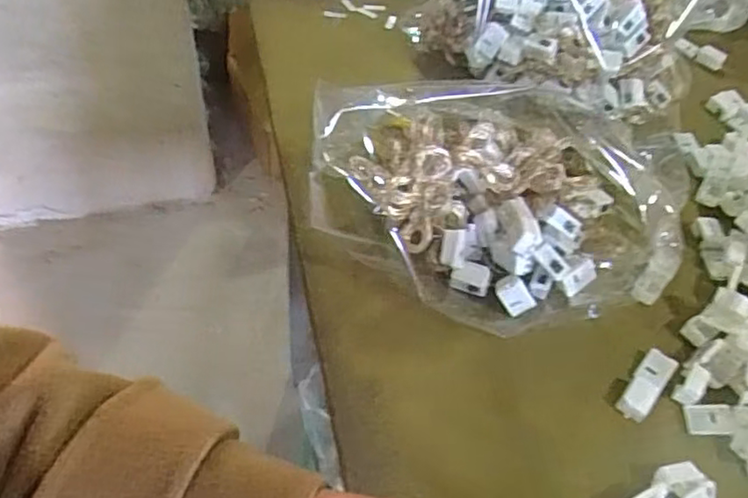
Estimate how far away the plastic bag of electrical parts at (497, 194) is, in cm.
45.9
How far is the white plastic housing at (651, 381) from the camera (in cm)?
42.6
